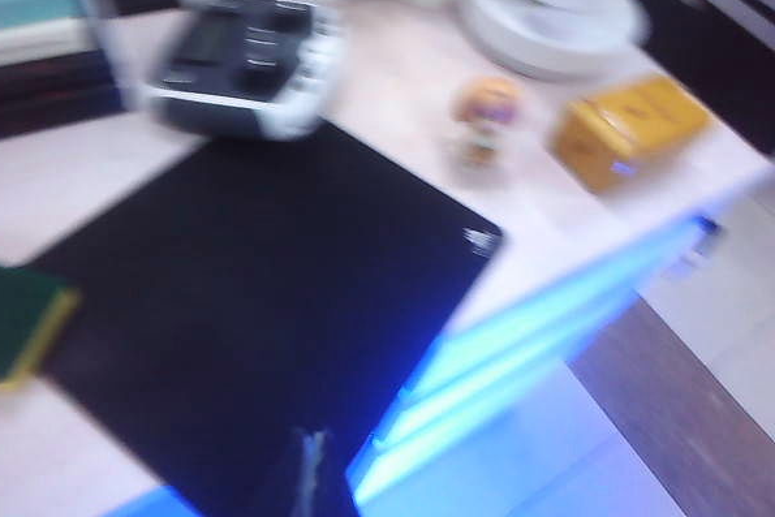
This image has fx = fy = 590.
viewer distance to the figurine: 0.490 m
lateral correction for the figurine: 0.102 m to the right
